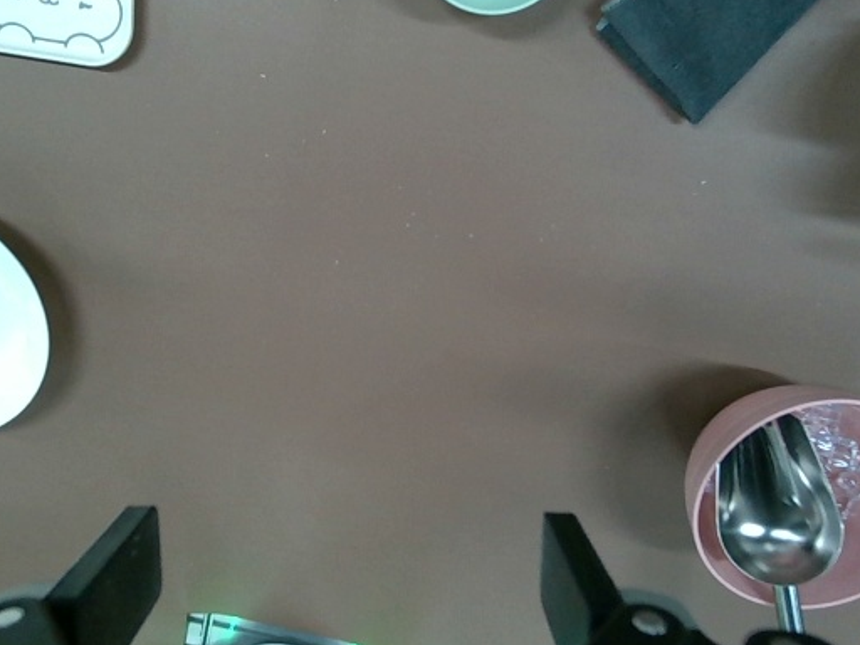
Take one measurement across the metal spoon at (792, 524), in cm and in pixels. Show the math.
True span ≈ 9.9 cm
Edges: (729, 556), (836, 502)
Apparent span = sqrt((836 - 729)^2 + (556 - 502)^2) = 120 px
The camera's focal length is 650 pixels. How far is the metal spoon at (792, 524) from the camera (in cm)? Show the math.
Depth = focal length * true span / apparent span = 650 * 9.9 / 120 = 53.6 cm
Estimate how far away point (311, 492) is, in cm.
64.2
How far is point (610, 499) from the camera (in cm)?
63.0
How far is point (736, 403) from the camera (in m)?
0.559
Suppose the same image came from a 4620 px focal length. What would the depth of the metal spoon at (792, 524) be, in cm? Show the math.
Depth = focal length * true span / apparent span = 4620 * 9.9 / 120 = 381.1 cm
